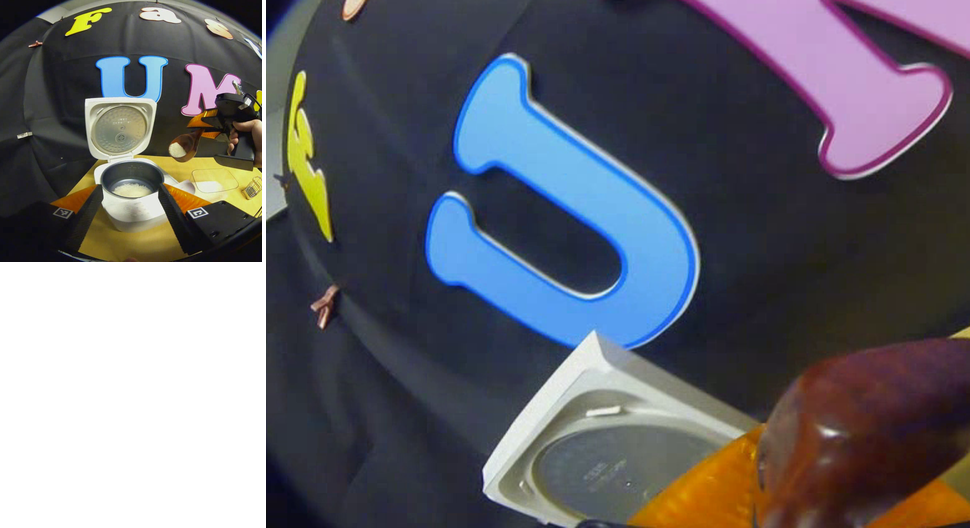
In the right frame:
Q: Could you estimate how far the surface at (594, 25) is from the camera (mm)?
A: 245 mm from the camera.
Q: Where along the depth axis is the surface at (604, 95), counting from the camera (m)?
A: I'd estimate 0.279 m.
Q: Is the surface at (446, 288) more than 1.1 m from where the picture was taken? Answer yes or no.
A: No.
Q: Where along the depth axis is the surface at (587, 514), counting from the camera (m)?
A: It's 0.296 m away.
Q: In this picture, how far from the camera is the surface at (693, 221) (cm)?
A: About 32.7 cm from the camera.
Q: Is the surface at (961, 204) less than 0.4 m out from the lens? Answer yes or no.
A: Yes.
